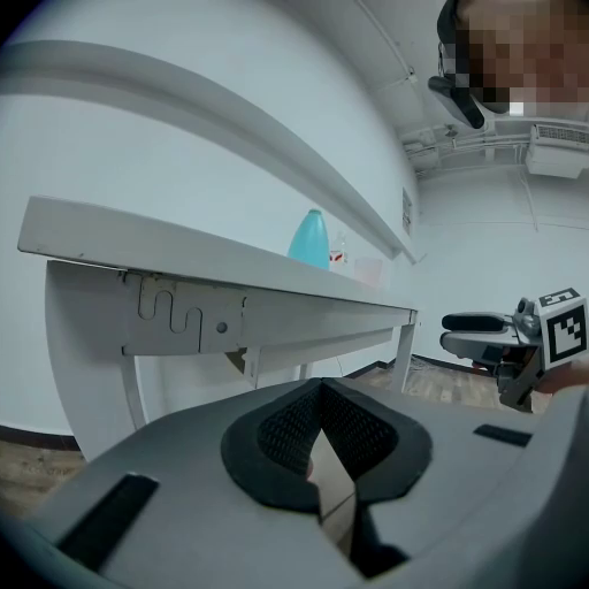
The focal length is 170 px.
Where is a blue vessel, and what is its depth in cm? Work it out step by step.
Position in the image: (308, 239)
Edge pixels: (292, 239), (327, 239)
Span in pixels = 327 − 292 = 35 px
True span ≈ 6.2 cm
Distance from the camera = focal length × true span ÷ span in pixels = 170 × 6.2 ÷ 35 = 30.1 cm
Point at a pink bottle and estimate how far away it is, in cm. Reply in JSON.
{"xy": [367, 273], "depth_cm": 46.9}
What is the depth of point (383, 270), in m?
1.804
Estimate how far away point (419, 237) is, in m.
2.437
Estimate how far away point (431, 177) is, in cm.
232.3
